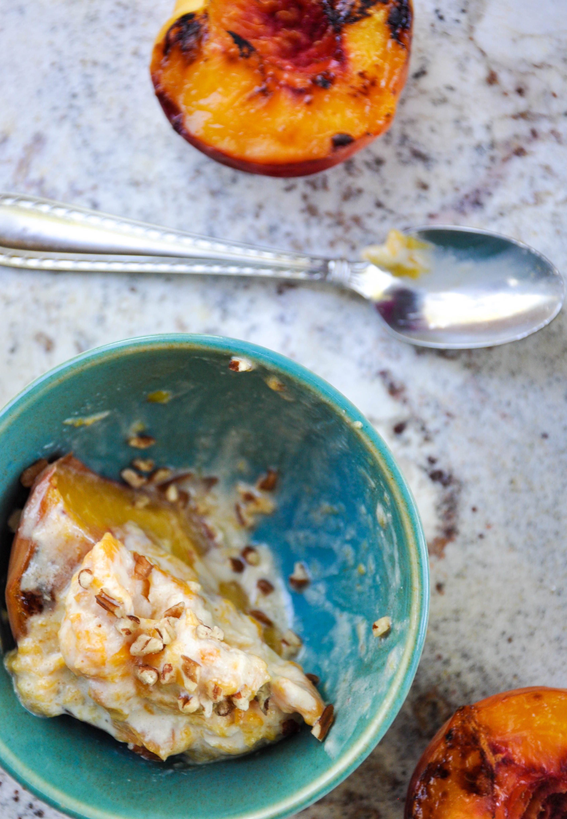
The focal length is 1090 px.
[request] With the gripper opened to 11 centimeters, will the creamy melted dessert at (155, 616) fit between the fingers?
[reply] yes
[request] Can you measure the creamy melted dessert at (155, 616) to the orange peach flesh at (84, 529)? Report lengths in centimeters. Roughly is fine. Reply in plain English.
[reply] A string stretched from the creamy melted dessert at (155, 616) to the orange peach flesh at (84, 529) would measure 3 centimeters.
